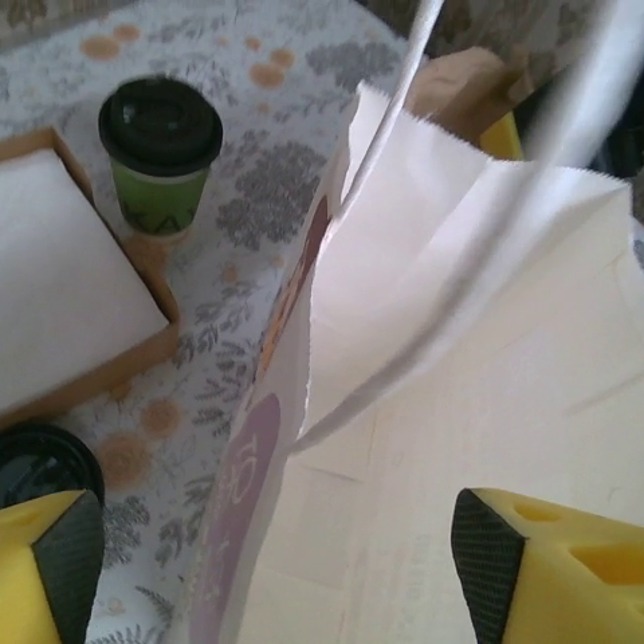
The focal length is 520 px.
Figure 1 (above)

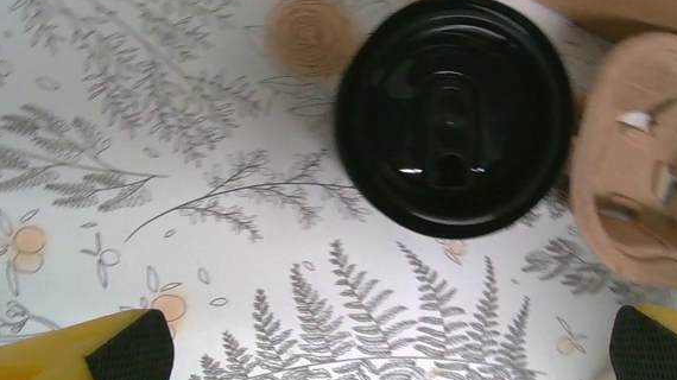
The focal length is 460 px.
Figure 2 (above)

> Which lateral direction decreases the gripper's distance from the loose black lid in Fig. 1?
Left
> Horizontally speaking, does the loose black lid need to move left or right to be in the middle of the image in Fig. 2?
Left
